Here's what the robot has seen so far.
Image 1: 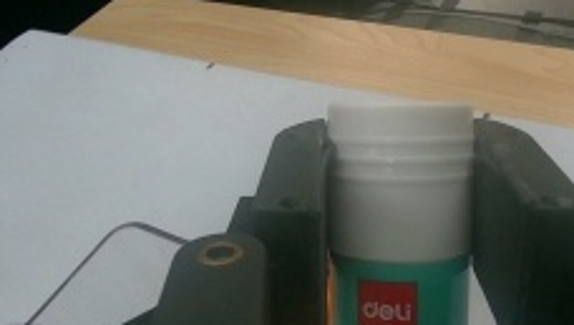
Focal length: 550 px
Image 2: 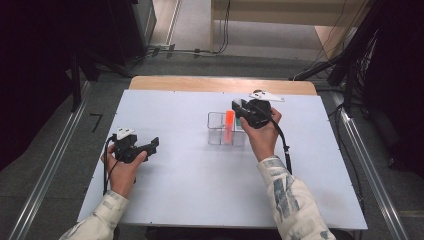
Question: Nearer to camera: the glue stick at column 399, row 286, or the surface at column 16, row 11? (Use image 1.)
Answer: the glue stick at column 399, row 286

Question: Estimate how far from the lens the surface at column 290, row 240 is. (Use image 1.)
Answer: 7.8 cm

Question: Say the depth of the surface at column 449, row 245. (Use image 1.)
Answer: 8.9 cm

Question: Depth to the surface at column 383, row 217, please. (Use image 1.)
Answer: 9.0 cm

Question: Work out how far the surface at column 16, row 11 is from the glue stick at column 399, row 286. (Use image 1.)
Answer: 106.3 cm

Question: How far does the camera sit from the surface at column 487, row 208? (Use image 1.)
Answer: 8.8 cm

